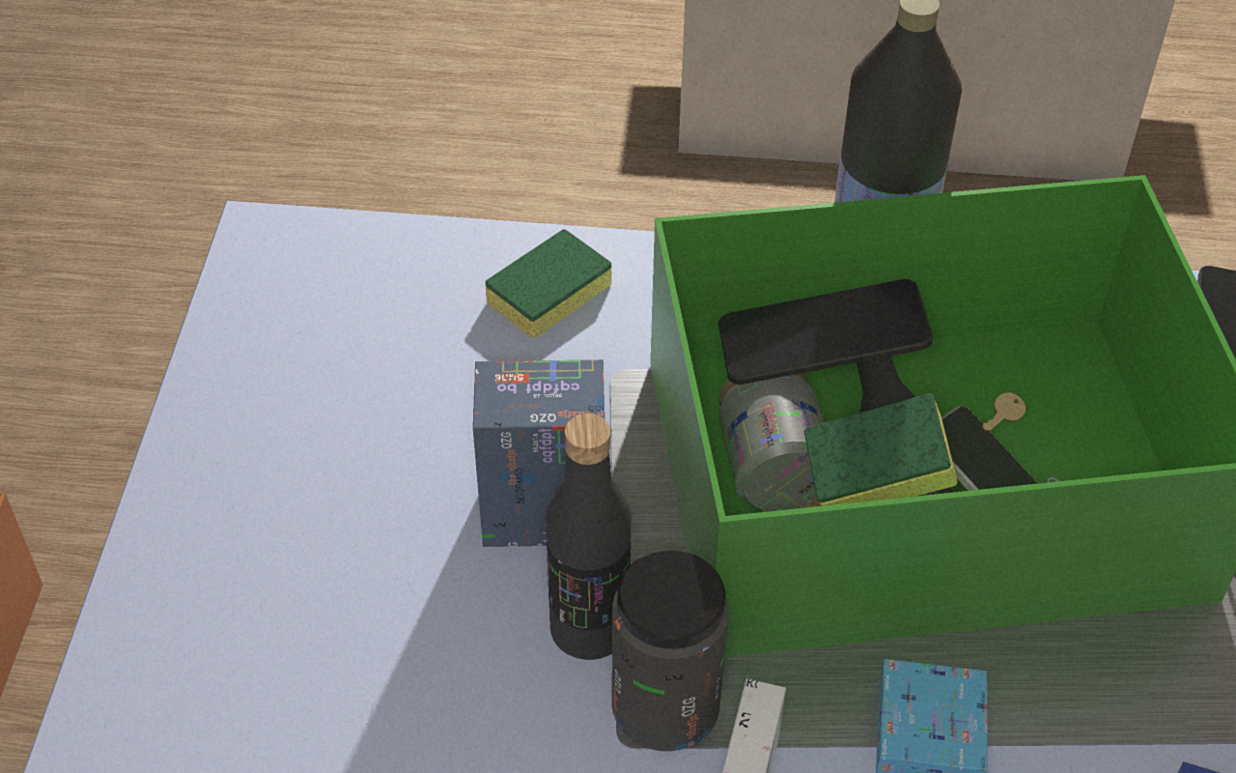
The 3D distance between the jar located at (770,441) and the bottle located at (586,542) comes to 0.18 m.
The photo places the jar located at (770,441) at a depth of 1.32 m.
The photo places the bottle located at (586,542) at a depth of 1.22 m.
